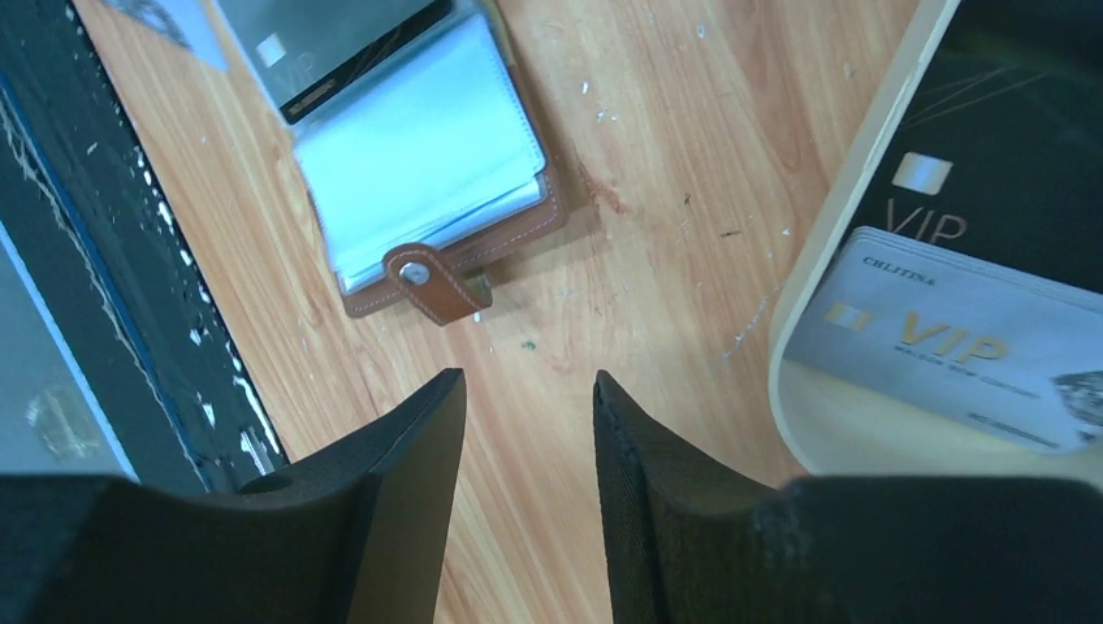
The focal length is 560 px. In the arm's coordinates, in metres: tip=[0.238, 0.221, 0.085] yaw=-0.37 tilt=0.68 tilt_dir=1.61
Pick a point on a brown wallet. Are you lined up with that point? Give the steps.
Brown wallet: pixel (423, 280)
Spot straight below the gripper: (587, 316)
Error right in the image ≈ -0.047 m
Error up in the image ≈ 0.019 m
Image right, in the arm's axes = (cos(yaw), sin(yaw)) = (cos(-0.37), sin(-0.37)) = (0.932, -0.362)
Image up, in the arm's axes = (-sin(yaw), cos(yaw)) = (0.362, 0.932)
Move = error right × image right + error up × image up = -0.047 × (0.932, -0.362) + 0.019 × (0.362, 0.932) = (-0.037, 0.035) m
New position = tip + move = (0.238, 0.221) + (-0.037, 0.035) = (0.201, 0.256) m
Length of the move = √((-0.037)² + 0.035²) = 0.051 m
Lined up (within 0.02 m)? 0.051 ≥ 0.02, so no
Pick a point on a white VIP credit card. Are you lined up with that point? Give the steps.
White VIP credit card: pixel (970, 341)
Spot straight below the gripper: (587, 316)
Error right in the image ≈ 0.114 m
Error up in the image ≈ 0.010 m (measured in the arm's xy plane; from this camera angle, the point appears below the landing spot)
Image right, in the arm's axes = (cos(yaw), sin(yaw)) = (cos(-0.37), sin(-0.37)) = (0.932, -0.362)
Image up, in the arm's axes = (-sin(yaw), cos(yaw)) = (0.362, 0.932)
Move = error right × image right + error up × image up = 0.114 × (0.932, -0.362) + 0.010 × (0.362, 0.932) = (0.110, -0.032) m
New position = tip + move = (0.238, 0.221) + (0.110, -0.032) = (0.348, 0.189) m
Length of the move = √(0.110² + (-0.032)²) = 0.115 m
Lined up (within 0.02 m)? 0.115 ≥ 0.02, so no
